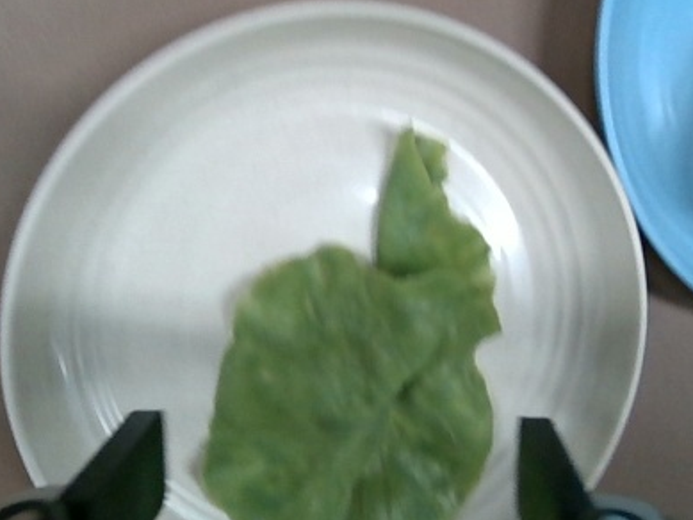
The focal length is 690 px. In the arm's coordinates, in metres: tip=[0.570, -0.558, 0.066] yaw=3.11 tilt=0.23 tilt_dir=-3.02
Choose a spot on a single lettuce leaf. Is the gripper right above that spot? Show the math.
Single lettuce leaf: pixel (353, 422)
Where the gripper would land: (313, 384)
Gap right in the image ≈ 0.011 m
Gap up in the image ≈ -0.014 m
Image right, in the arm's axes = (cos(yaw), sin(yaw)) = (cos(3.11), sin(3.11)) = (-1.000, 0.032)
Image up, in the arm's axes = (-sin(yaw), cos(yaw)) = (-0.032, -1.000)
Move = gap right × image right + gap up × image up = 0.011 × (-1.000, 0.032) + (-0.014) × (-0.032, -1.000) = (-0.011, 0.014) m
New position = tip + move = (0.570, -0.558) + (-0.011, 0.014) = (0.559, -0.544) m
Distance to move = √((-0.011)² + 0.014²) = 0.018 m
Lined up (within 0.02 m)? 0.018 < 0.02, so yes
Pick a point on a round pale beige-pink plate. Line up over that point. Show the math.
Round pale beige-pink plate: pixel (166, 189)
Where the gripper would land: (313, 384)
Gap right in the image ≈ -0.043 m
Gap up in the image ≈ 0.063 m
Image right, in the arm's axes = (cos(yaw), sin(yaw)) = (cos(3.11), sin(3.11)) = (-1.000, 0.032)
Image up, in the arm's axes = (-sin(yaw), cos(yaw)) = (-0.032, -1.000)
Move = gap right × image right + gap up × image up = -0.043 × (-1.000, 0.032) + 0.063 × (-0.032, -1.000) = (0.041, -0.064) m
New position = tip + move = (0.570, -0.558) + (0.041, -0.064) = (0.611, -0.622) m
Distance to move = √(0.041² + (-0.064)²) = 0.076 m
Lined up before moving (within 0.02 m)? 0.076 ≥ 0.02, so no
